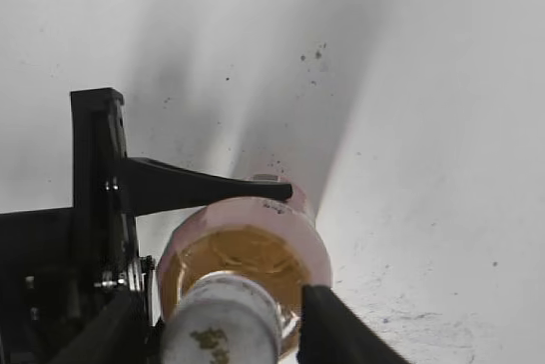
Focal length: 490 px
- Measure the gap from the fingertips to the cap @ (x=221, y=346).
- around 7 mm
